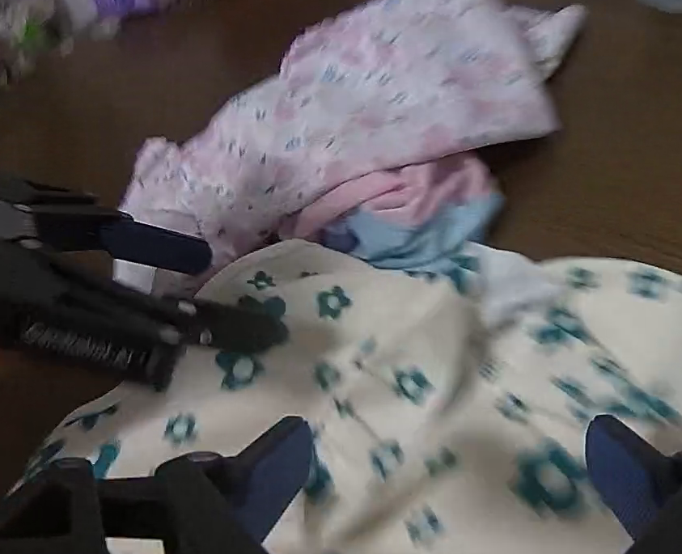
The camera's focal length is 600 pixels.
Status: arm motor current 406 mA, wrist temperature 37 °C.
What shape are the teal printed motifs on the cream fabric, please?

Flower-shaped

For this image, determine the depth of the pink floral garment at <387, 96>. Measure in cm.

30.9

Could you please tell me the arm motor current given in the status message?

The arm motor current is 406 mA.

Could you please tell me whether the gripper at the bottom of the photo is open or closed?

The gripper is open.

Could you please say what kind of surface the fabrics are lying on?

A dark brown, wood-like surface

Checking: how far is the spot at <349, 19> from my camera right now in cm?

35.3

